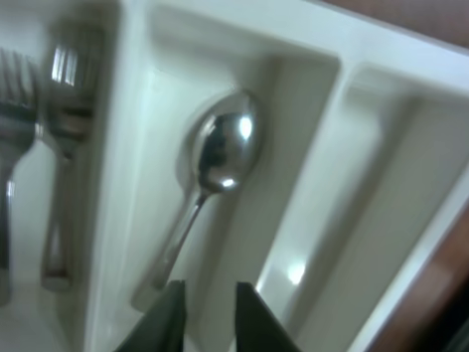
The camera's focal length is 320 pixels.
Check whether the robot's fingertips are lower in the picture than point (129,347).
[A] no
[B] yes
A
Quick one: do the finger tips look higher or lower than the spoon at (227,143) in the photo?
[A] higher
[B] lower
B
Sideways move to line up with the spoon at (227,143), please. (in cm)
1.2 centimeters right
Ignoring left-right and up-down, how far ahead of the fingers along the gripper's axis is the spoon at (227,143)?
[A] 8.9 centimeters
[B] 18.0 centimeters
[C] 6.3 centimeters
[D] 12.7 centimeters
D
